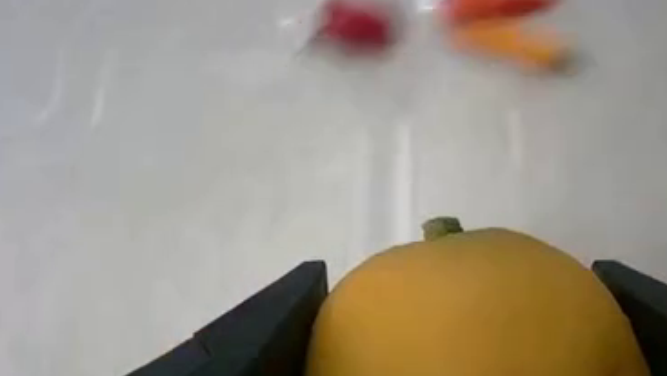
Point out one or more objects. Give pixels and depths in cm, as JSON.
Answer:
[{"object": "yellow fruit", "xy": [482, 364], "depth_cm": 7.2}]

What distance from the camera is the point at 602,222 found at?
255 mm

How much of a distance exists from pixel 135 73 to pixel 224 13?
0.060m

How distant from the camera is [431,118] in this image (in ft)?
0.947

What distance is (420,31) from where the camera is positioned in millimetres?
299

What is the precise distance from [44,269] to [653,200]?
0.313 meters

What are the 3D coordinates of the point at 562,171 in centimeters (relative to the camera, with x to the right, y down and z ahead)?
(10.7, -0.8, 26.5)

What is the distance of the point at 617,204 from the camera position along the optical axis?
255mm

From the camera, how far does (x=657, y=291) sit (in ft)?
0.285

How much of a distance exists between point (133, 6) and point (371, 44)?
14.7cm

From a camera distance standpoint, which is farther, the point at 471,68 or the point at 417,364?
the point at 471,68

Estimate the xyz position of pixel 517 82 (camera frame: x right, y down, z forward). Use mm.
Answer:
(90, -51, 279)

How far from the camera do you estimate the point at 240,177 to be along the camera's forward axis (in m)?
0.313

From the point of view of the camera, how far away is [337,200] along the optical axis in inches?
11.61

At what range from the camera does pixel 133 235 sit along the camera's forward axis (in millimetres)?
324

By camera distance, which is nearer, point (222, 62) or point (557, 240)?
point (557, 240)

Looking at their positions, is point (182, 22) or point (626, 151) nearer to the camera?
point (626, 151)

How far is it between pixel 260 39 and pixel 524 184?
0.160 meters
